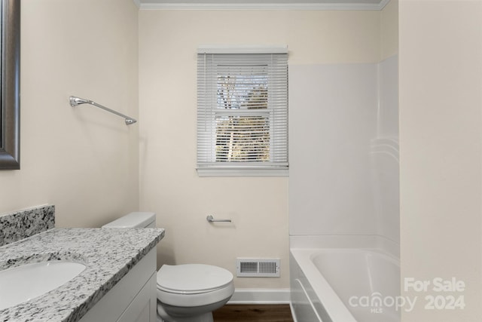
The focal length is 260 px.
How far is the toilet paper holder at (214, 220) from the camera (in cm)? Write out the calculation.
Opposite edges: (206, 219), (231, 219)
True size: about 21.1 cm
Size in the image = 231 - 206 = 25 px
Depth = focal length * true size / size in the image = 260 * 21.1 / 25 = 219.4 cm
